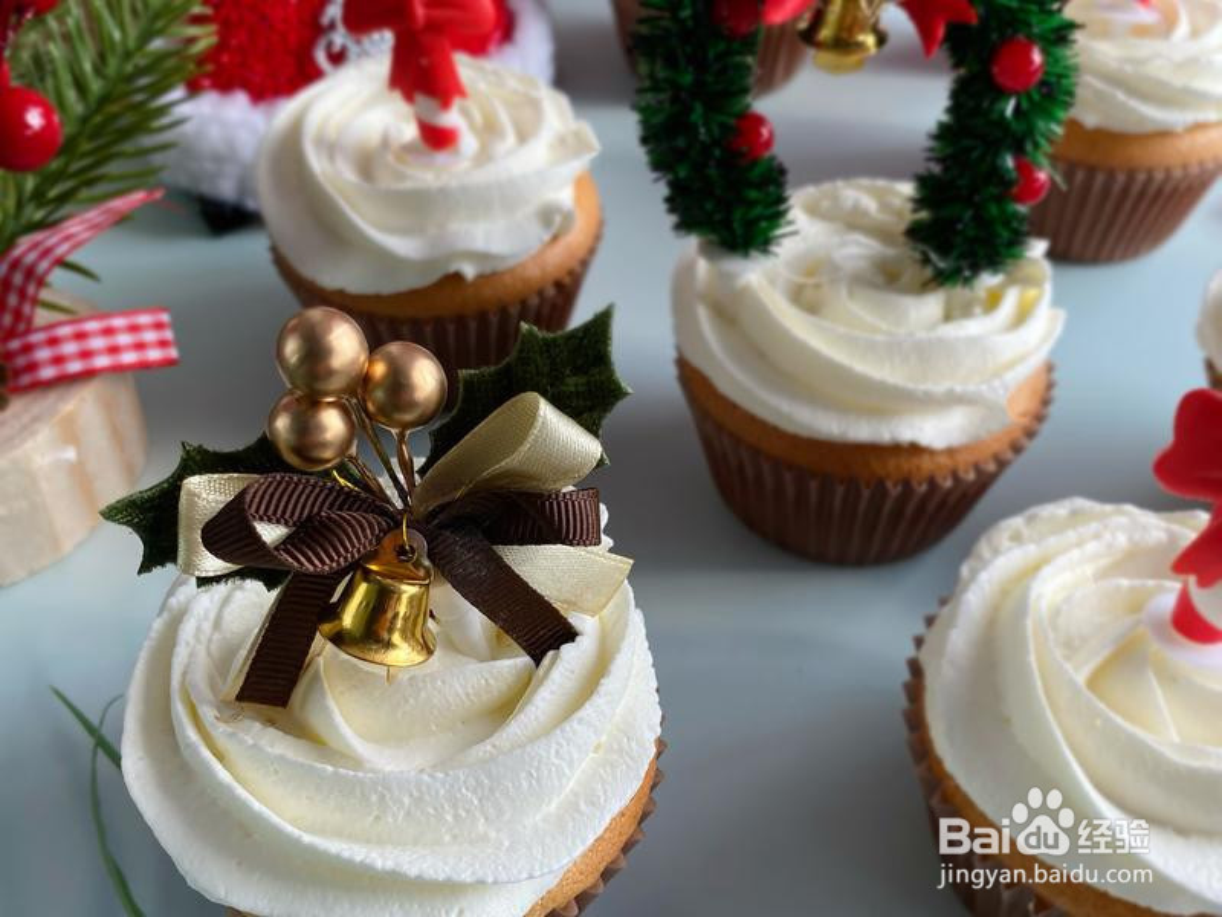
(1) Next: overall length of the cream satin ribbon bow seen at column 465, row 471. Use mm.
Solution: 57 millimetres
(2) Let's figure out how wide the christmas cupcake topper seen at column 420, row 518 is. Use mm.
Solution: 59 millimetres
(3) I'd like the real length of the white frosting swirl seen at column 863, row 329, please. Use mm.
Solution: 65 millimetres
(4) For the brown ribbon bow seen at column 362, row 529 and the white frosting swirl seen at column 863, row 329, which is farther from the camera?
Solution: the white frosting swirl
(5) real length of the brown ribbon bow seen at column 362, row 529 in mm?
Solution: 50 millimetres
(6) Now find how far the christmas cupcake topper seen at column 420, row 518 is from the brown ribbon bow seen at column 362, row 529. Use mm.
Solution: 14 millimetres
